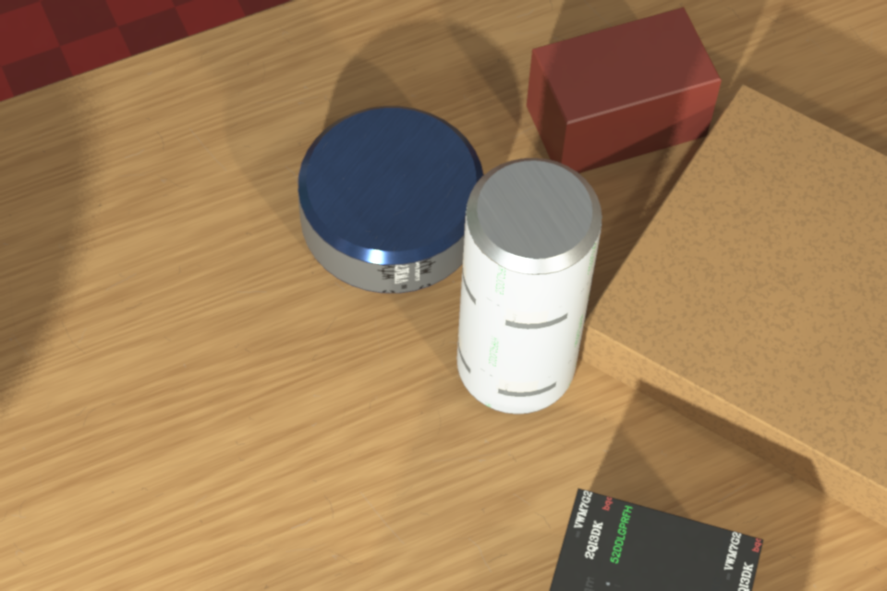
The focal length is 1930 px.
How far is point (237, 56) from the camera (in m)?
0.946
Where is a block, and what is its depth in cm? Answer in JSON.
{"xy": [622, 91], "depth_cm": 88.2}
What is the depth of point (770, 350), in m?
0.838
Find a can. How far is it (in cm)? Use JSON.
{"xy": [387, 198], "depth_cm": 86.7}
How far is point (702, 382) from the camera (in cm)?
82.9
